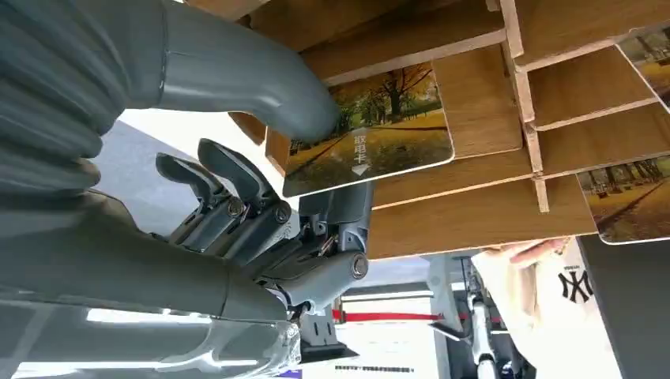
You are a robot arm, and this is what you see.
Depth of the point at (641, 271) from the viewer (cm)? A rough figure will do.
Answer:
16 cm
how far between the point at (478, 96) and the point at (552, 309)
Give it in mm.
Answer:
736 mm
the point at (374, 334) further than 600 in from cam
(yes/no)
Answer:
No
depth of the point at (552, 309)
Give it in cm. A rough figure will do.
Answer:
71 cm
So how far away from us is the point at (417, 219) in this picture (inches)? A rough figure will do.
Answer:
7 in
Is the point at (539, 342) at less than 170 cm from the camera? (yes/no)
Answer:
Yes
